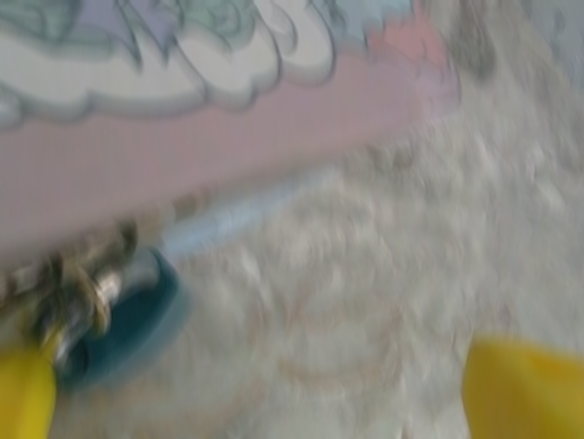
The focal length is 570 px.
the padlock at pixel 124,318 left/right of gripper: left
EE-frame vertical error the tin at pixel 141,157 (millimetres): up: 47
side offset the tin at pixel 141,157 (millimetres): left: 12
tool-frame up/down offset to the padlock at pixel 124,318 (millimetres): up: 8
